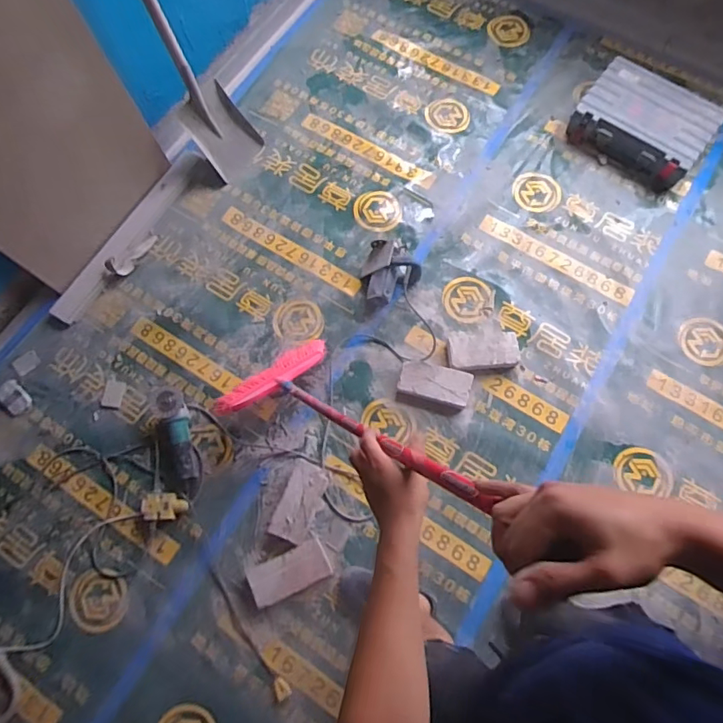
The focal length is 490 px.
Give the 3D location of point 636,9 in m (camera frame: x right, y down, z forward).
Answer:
(1.017, -1.300, 1.820)

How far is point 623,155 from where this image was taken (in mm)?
1713

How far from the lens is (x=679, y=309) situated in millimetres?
1584

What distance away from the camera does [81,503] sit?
1.407 m

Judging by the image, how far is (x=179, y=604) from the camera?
1345mm

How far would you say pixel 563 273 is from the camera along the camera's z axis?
64.55 inches

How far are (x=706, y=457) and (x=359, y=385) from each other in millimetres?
1047

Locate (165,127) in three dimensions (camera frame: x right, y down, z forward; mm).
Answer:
(-660, -789, 1661)

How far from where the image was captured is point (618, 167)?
5.702 feet

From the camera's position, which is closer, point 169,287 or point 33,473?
point 33,473

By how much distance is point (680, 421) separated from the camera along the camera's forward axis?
148.6 centimetres

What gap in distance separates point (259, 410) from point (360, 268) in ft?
1.888

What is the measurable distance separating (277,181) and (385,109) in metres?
0.498

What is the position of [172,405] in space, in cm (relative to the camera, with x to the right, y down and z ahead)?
(-55.8, 12.9, 145.3)

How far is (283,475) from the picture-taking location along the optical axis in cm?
145.9

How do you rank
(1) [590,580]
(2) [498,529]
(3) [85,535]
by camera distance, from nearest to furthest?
1. (1) [590,580]
2. (2) [498,529]
3. (3) [85,535]

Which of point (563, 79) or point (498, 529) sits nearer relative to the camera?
point (498, 529)

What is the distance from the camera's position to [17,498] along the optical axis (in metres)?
1.414

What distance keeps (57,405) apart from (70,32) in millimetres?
1165

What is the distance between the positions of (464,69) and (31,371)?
186.7 cm

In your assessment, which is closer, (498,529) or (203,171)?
(498,529)

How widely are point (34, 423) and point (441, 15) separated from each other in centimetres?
210.0

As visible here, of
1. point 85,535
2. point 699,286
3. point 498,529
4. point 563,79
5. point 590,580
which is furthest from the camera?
point 563,79
